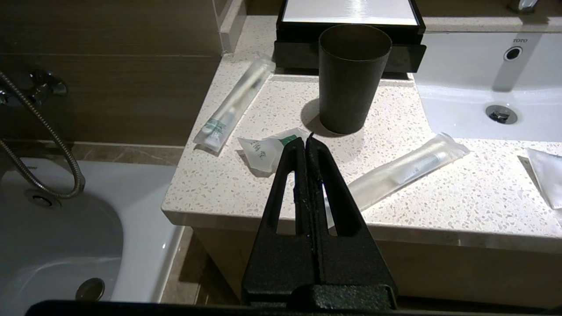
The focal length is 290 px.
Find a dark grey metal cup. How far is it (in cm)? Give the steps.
Pixel: (356, 45)
Opposite edges: (327, 129), (360, 24)
Size in pixels = √((360 - 327)² + (129 - 24)²) = 110 px
Physical size ≈ 12.5 cm
Depth = focal length × physical size / size in pixels = 290 × 12.5 / 110 = 33.0 cm
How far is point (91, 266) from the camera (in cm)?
91.0
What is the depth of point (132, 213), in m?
0.57
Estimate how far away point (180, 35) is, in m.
0.48
